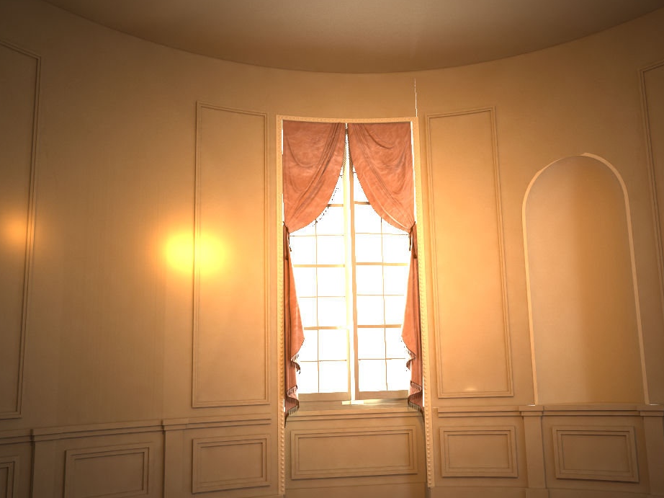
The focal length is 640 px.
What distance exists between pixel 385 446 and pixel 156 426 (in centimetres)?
214

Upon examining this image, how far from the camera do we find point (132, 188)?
5.67 metres

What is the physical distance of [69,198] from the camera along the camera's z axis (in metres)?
5.30

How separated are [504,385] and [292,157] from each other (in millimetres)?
2984

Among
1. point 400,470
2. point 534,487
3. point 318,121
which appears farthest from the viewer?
point 318,121

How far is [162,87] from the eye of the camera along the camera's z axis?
6.01 meters

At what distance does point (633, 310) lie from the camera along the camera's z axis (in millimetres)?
5499

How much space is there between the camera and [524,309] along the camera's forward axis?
19.0 feet

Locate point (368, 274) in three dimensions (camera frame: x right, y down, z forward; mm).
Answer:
(362, 251, 6325)

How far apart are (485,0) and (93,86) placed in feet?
11.1

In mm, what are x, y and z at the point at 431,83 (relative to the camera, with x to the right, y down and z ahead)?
(1011, -1685, 6519)

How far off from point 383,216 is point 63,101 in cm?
298

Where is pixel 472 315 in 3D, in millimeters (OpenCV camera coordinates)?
(1334, 628, 5961)

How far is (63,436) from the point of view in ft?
16.2

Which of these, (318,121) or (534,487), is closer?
(534,487)

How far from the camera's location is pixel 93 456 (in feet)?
16.6

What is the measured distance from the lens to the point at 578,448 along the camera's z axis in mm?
5360

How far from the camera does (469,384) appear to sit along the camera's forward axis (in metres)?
5.85

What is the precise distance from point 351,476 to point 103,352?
2.54 m

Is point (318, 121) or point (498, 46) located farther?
point (318, 121)

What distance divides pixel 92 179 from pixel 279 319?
2.01 m

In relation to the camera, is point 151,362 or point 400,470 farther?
point 400,470

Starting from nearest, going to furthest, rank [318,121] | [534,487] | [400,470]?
[534,487] < [400,470] < [318,121]
